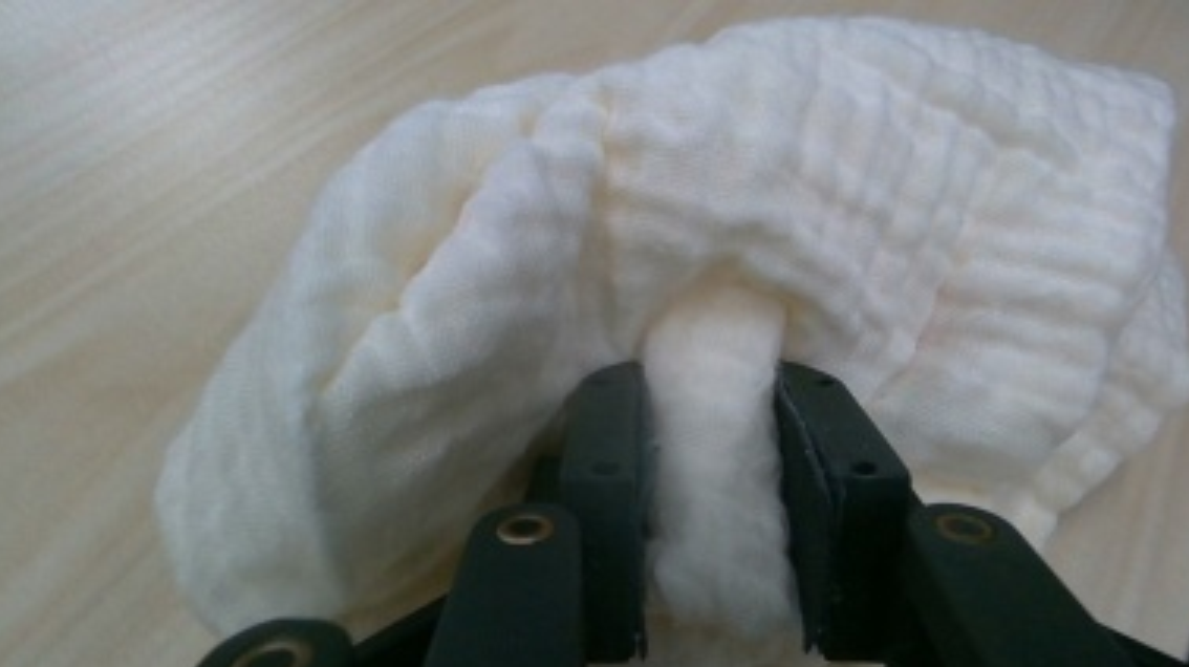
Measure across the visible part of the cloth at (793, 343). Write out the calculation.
Physical size ≈ 14.7 cm
Opposite edges: (199, 404), (1185, 303)
Size in the image = √((1185 − 199)² + (404 − 303)²) = 991 px
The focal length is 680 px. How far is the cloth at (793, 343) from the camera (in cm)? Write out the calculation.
Distance = focal length × physical size / size in the image = 680 × 14.7 / 991 = 10.1 cm
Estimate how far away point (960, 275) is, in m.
0.10
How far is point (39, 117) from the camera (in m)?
0.14
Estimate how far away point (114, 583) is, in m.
0.10
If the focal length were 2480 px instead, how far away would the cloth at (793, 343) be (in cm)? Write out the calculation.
Distance = focal length × physical size / size in the image = 2480 × 14.7 / 991 = 36.8 cm
